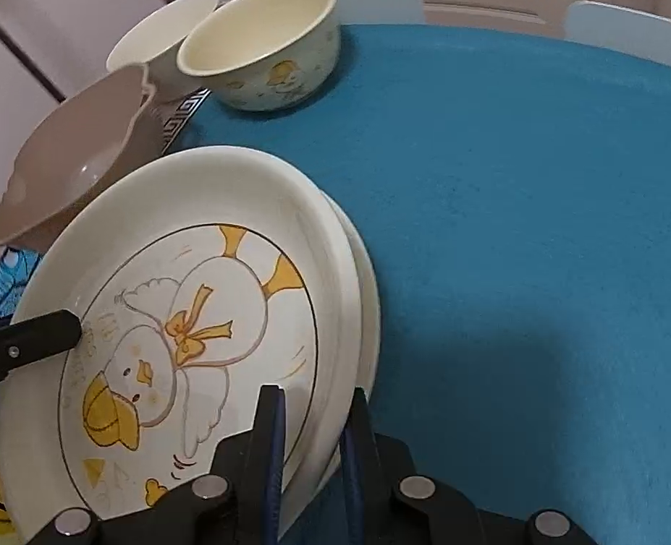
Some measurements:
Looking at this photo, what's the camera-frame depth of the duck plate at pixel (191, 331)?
Roughly 15.8 cm.
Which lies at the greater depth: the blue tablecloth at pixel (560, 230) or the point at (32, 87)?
The point at (32, 87).
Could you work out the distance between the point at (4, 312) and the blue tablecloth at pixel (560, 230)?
Roughly 39.5 cm.
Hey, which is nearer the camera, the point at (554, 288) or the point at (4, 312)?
The point at (554, 288).
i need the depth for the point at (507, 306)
Roughly 17.8 cm.
